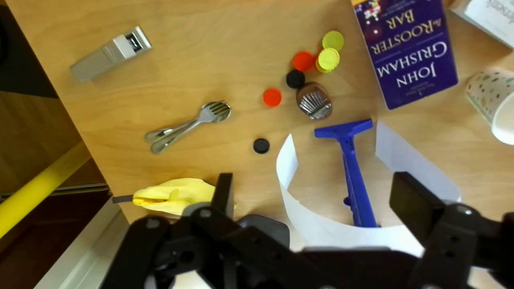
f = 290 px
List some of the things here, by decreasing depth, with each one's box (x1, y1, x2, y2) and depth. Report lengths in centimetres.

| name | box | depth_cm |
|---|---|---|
| yellow cloth | [133, 178, 215, 215] | 59.9 |
| silver fork | [144, 102, 216, 143] | 57.7 |
| black round token | [253, 138, 270, 154] | 56.7 |
| silver fork | [151, 101, 231, 155] | 52.7 |
| red round token | [263, 88, 281, 107] | 51.4 |
| black round token | [286, 69, 306, 89] | 49.2 |
| red round token | [293, 51, 316, 72] | 47.7 |
| yellow round token | [322, 31, 344, 51] | 45.4 |
| yellow round token | [317, 48, 340, 71] | 45.4 |
| purple paperback book | [352, 0, 458, 110] | 42.4 |
| spotted paper cup | [466, 67, 514, 145] | 40.3 |
| blue plastic squeegee | [314, 119, 377, 227] | 38.4 |

